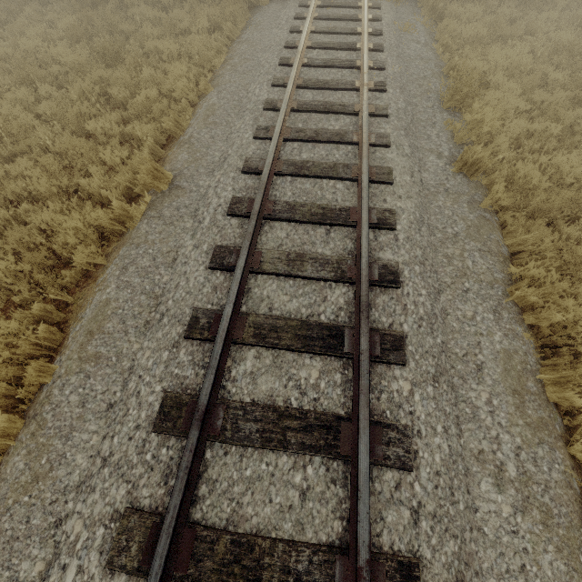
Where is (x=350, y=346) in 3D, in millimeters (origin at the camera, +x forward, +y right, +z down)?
(3236, 662, 622)

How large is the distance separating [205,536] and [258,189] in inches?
159

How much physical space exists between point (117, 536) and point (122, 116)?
837 cm

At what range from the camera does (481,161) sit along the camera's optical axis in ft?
16.0

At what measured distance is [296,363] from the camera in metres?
3.22

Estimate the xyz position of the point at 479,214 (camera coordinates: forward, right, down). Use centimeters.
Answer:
(461, 299, -122)

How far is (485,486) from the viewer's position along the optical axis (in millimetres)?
2736

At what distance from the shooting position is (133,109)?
6.67 meters

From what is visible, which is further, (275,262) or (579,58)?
(579,58)

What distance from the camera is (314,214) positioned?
14.2 ft

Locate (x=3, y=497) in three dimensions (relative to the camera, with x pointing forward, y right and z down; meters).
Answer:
(2.76, -2.73, 1.96)

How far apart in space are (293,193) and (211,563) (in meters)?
4.44

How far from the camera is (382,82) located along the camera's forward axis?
6340 mm

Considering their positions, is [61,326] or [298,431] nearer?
[298,431]

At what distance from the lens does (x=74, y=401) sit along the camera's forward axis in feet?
10.5

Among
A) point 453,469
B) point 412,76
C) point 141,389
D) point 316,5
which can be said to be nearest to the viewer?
point 453,469

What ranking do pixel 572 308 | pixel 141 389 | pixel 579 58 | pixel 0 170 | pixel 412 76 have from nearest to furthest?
pixel 141 389
pixel 572 308
pixel 0 170
pixel 412 76
pixel 579 58

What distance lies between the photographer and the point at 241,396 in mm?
3045

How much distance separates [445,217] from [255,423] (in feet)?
13.2

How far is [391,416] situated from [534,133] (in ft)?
21.6

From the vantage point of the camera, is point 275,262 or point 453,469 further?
point 275,262

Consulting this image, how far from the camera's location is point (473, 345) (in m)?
3.45

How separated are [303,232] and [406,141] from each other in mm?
2969
